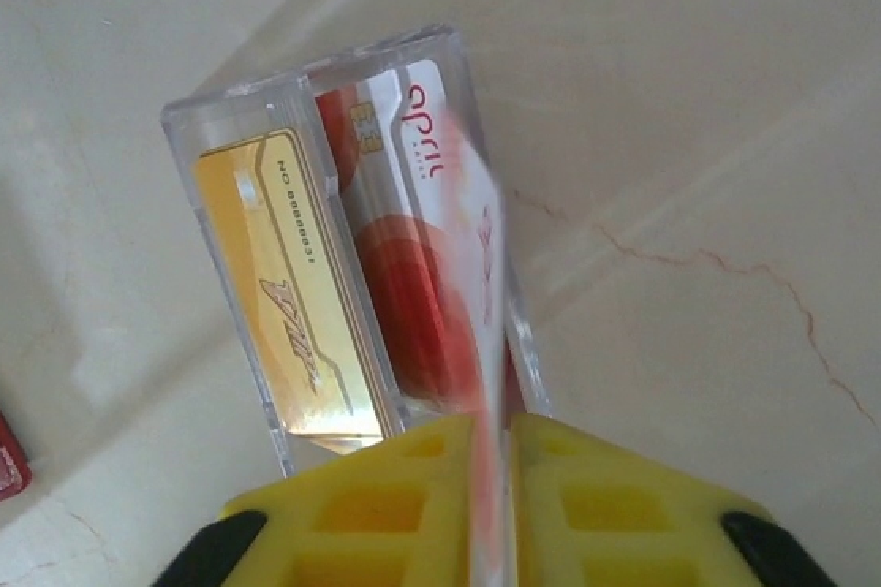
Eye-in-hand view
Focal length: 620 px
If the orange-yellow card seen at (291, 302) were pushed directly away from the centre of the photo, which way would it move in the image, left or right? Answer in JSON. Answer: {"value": "left"}
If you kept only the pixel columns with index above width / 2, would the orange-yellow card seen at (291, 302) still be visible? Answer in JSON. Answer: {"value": "no"}
